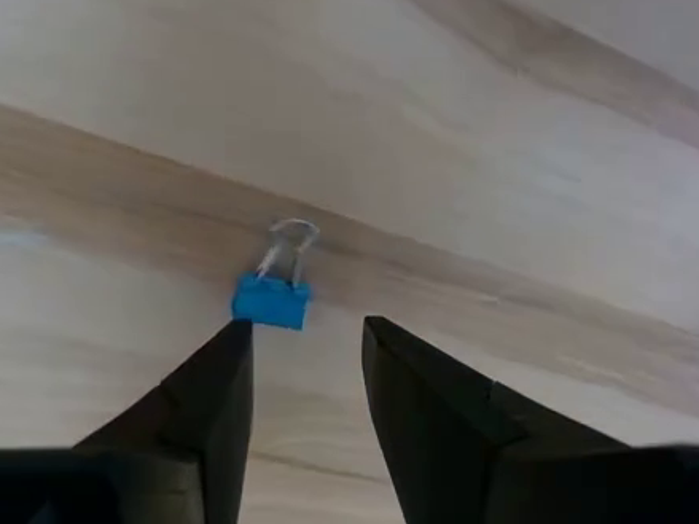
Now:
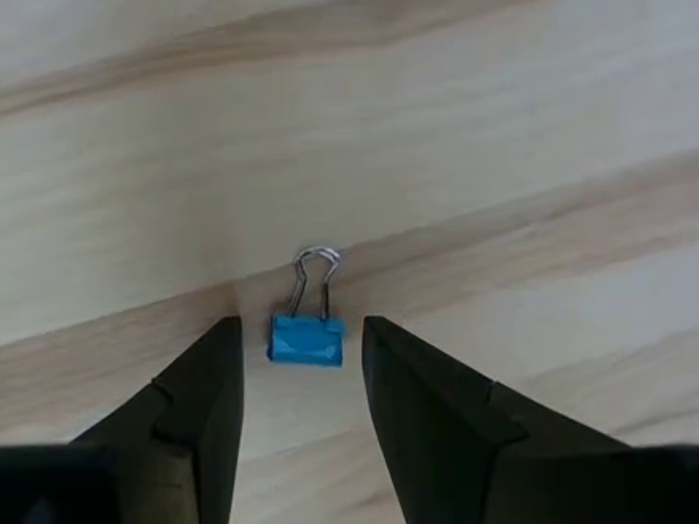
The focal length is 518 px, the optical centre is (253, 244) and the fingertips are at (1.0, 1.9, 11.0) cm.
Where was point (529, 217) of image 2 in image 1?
[497, 288]
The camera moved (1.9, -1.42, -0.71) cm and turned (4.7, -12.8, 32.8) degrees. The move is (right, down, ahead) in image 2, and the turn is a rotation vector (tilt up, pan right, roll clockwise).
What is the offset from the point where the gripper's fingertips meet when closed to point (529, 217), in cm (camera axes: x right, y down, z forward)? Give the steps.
Match in image 1: (497, 288)
Lens distortion: small
With the camera's turn undone = (497, 288) rotated by (-4.7, 12.8, -32.8) degrees = (646, 143)
Shift in x = 646 - 529 = 117 px
Pixels from centre = 646 - 253 = 393 px
Depth = (focal length * move right - pixels from centre * move ahead) / shift = (518 * 1.9 - 393 * (-0.71)) / 117 = (984.2 - (-279.03)) / 117 = 1263.23 / 117 = 10.8 cm
Right of the camera = (x - centre x) * depth / focal length = (529 - 253) * 10.8 / 518 = 5.8 cm
Down from the camera = (y - centre y) * depth / focal length = (217 - 244) * 10.8 / 518 = -0.6 cm
Offset = (right, down, depth) - fingertips = (5.8, -0.6, 10.8) - (1.0, 1.9, 11.0) = (4.8, -2.5, -0.2) cm
Would closing now pinch that exact spot? no
